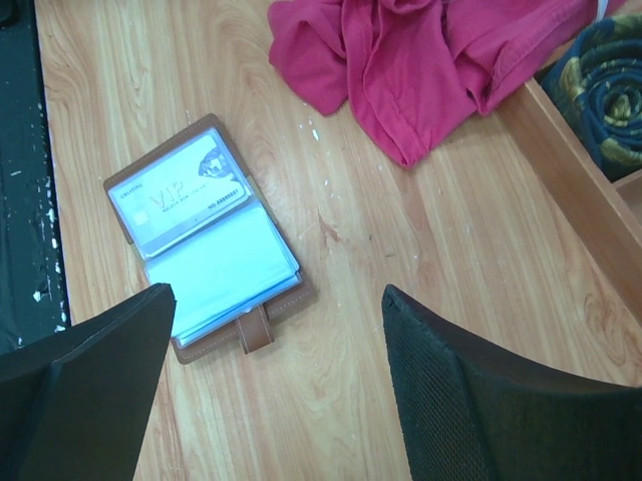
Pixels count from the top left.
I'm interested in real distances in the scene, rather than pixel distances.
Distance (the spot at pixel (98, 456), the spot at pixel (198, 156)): 24.9 cm
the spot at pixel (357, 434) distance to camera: 28.6 cm
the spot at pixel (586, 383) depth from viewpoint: 7.2 cm
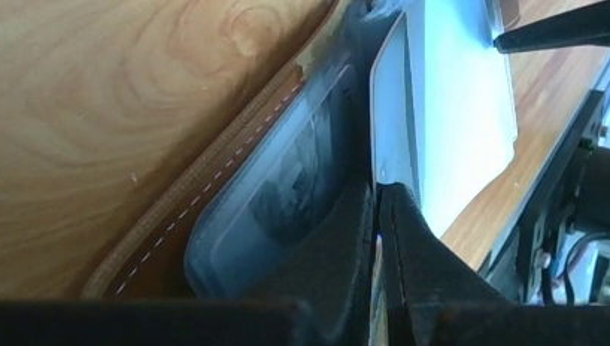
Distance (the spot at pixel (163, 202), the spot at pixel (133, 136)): 1.4 cm
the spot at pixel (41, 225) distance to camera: 9.5 cm
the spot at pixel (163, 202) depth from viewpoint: 11.3 cm
